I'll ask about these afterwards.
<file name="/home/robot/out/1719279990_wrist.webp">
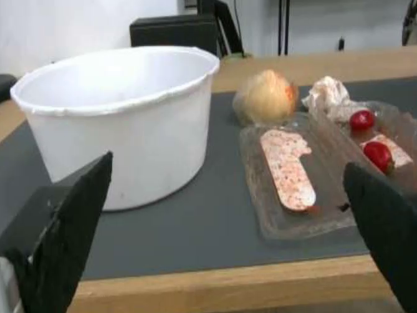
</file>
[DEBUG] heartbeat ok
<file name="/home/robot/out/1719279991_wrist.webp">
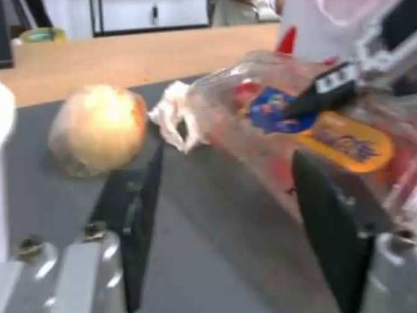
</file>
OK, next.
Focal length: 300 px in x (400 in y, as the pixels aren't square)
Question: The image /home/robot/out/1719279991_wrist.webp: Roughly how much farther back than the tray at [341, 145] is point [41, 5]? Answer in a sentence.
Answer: That's about 1745 millimeters.

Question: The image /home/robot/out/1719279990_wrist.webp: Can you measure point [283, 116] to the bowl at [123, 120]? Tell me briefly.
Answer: 258 millimeters

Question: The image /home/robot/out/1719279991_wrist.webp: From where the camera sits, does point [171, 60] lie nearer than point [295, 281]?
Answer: No

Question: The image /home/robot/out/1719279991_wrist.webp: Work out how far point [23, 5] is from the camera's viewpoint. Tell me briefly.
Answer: Somewhere near 2200 millimeters.

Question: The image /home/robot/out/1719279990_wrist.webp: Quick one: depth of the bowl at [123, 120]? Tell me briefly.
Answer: About 266 millimeters from the camera.

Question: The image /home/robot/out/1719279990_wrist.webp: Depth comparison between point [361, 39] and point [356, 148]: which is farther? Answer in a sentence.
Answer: Point [361, 39] is deeper.

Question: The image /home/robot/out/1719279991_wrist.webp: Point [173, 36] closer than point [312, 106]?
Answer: No

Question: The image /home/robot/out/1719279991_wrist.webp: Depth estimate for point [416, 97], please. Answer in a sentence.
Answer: It's 249 millimeters away.

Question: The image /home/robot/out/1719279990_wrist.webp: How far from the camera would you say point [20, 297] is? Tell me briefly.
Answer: Depth: 71 millimeters.

